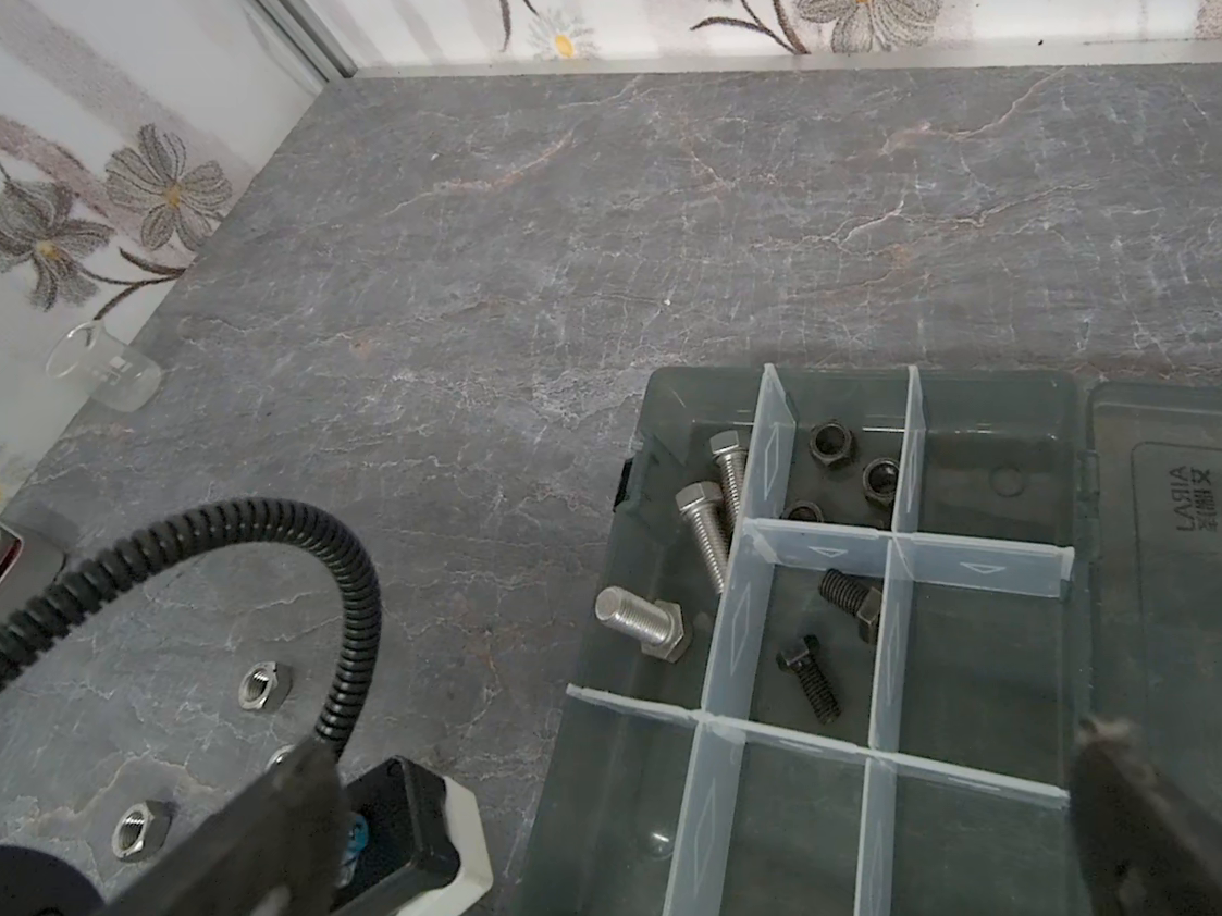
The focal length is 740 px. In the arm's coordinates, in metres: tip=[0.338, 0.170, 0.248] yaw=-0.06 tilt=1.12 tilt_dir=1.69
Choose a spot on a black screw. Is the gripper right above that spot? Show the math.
Black screw: at (798, 664)
Where the gripper would land: (912, 885)
Offset right in the picture ≈ -0.033 m
Offset up in the picture ≈ 0.073 m
Picture right, in the arm's axes = (cos(yaw), sin(yaw)) = (cos(-0.06), sin(-0.06)) = (0.998, -0.060)
Picture up, in the arm's axes = (-sin(yaw), cos(yaw)) = (0.060, 0.998)
Move = offset right × picture right + offset up × picture up = -0.033 × (0.998, -0.060) + 0.073 × (0.060, 0.998) = (-0.029, 0.075) m
Goal = tip + move = (0.338, 0.170) + (-0.029, 0.075) = (0.309, 0.245) m
Length of the move = √((-0.029)² + 0.075²) = 0.080 m
Lined up (within 0.02 m)? 0.080 ≥ 0.02, so no
